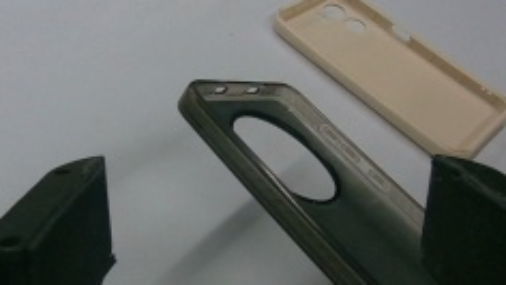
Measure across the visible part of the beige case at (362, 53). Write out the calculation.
Actual span ≈ 16.7 cm
Endpoints: (291, 4), (487, 139)
Span in the image = sqrt((487 - 291)^2 + (139 - 4)^2) = 238 px
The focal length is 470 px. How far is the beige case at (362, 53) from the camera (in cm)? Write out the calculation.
Distance from the camera = focal length * actual span / span in the image = 470 * 16.7 / 238 = 33.0 cm
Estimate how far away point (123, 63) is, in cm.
30.8
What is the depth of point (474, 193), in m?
0.087
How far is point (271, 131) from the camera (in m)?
0.292
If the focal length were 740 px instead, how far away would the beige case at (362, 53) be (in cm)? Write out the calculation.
Distance from the camera = focal length * actual span / span in the image = 740 * 16.7 / 238 = 51.9 cm
